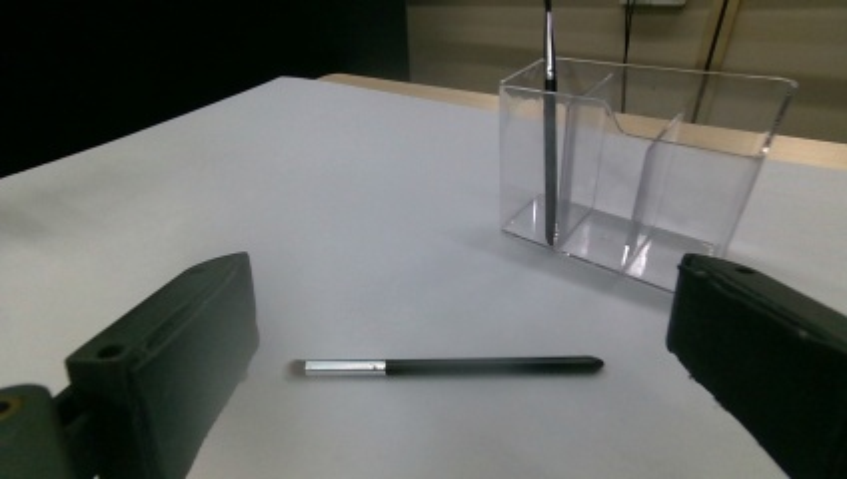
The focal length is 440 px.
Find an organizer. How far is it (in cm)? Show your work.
Position in the image: (666, 130)
Edge pixels: (503, 163), (751, 186)
Size in pixels = √((751 - 503)² + (186 - 163)²) = 249 px
Physical size ≈ 12.3 cm
Depth = focal length · physical size / size in pixels = 440 · 12.3 / 249 = 21.7 cm
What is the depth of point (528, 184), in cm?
26.0
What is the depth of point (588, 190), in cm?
23.5
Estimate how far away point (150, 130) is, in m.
0.54
